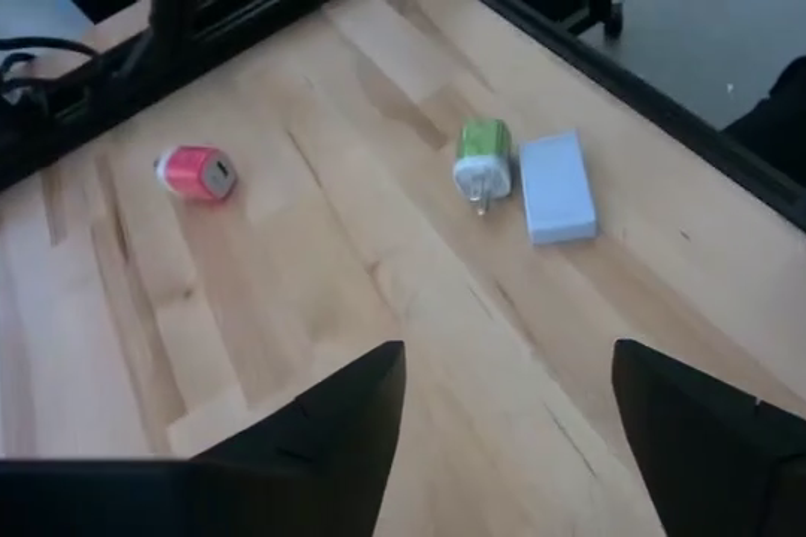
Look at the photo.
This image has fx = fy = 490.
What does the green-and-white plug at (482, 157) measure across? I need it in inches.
1.2

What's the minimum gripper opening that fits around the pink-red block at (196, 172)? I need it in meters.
0.033

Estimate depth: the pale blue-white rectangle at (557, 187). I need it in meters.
0.248

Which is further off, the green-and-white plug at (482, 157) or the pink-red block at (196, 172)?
pink-red block

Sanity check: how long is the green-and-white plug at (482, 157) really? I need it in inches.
2.0

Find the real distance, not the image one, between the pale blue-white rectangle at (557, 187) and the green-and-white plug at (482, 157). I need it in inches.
1.6

